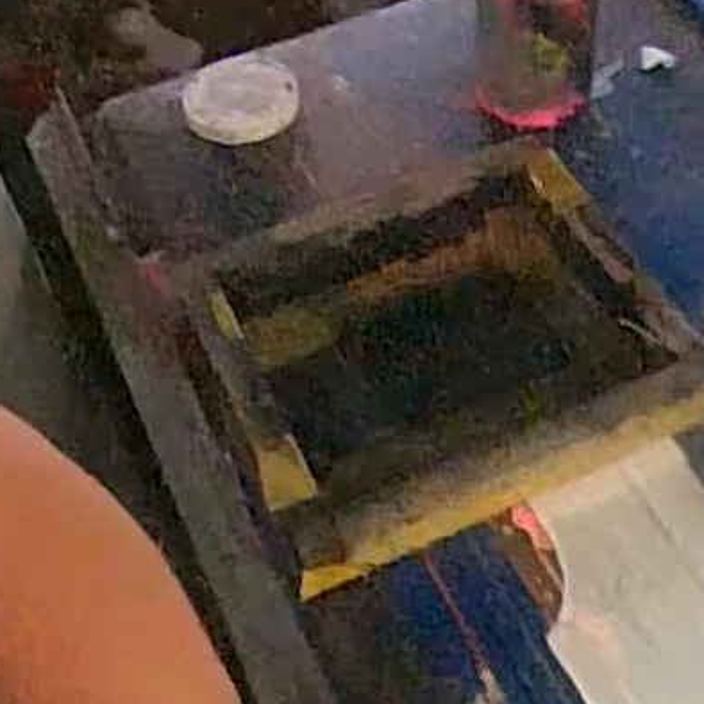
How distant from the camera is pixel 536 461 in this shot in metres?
0.70

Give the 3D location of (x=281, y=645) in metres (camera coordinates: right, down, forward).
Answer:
(-0.041, 0.171, 0.667)

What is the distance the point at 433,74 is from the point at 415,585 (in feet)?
1.48

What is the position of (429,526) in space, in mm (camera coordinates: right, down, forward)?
(47, 106, 692)

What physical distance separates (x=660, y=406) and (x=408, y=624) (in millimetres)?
206

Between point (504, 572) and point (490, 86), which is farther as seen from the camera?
point (490, 86)

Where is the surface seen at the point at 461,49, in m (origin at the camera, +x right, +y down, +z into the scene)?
(0.090, -0.248, 0.933)

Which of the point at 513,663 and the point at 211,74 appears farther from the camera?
the point at 211,74

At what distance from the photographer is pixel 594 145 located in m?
0.92

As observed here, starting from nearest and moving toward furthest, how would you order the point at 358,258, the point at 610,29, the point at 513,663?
the point at 513,663, the point at 358,258, the point at 610,29

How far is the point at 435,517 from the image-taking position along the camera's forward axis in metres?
0.69

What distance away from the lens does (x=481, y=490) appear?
697 mm

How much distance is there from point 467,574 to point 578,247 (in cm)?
25.0

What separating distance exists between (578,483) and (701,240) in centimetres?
24.6

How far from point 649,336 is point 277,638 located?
0.30 m

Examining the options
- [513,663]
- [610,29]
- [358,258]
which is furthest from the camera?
[610,29]

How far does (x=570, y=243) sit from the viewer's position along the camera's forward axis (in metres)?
0.80

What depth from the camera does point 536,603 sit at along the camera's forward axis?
26.58 inches

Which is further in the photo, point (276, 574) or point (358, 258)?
point (358, 258)

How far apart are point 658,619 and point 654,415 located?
0.411 feet

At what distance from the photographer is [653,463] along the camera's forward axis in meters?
0.71

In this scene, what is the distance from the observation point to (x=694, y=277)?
2.686 ft

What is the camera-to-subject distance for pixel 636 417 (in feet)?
2.31
